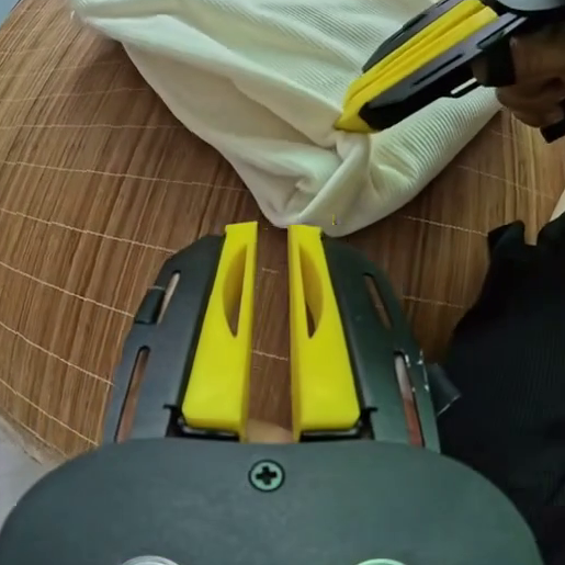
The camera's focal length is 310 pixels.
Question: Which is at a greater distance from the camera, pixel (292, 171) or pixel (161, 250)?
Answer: Pixel (161, 250).

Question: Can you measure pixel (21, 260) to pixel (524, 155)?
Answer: Approx. 70.4cm.

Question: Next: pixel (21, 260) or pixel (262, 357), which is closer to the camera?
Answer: Pixel (262, 357).

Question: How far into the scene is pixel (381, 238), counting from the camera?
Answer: Approx. 30.4cm.

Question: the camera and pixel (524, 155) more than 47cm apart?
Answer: No.

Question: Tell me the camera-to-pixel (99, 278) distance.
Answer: Approx. 33.2cm.

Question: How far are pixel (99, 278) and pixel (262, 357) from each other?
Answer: Approx. 21.5cm.

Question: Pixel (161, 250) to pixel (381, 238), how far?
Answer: Approx. 23.7cm.

